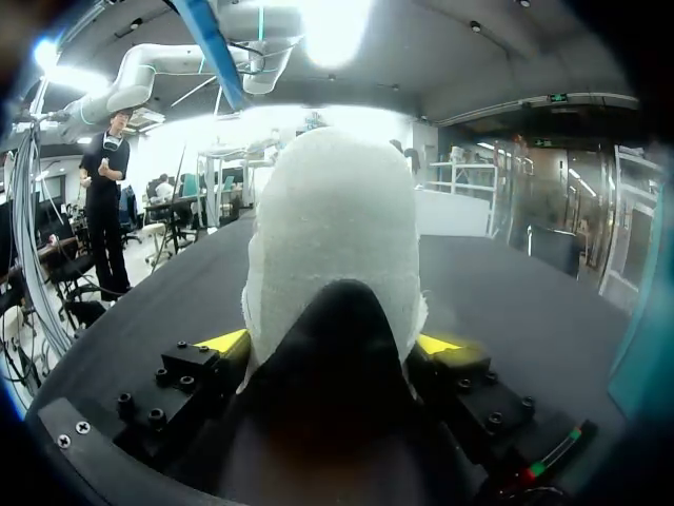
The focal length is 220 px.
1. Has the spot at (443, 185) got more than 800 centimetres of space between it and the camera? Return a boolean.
false
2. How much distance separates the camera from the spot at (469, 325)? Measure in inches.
6.0 inches
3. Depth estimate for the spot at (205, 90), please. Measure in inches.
119.4 inches
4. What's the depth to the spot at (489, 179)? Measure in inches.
115.0 inches
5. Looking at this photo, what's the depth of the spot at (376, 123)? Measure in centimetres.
413.5 centimetres
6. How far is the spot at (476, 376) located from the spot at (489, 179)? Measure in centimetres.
414.2 centimetres
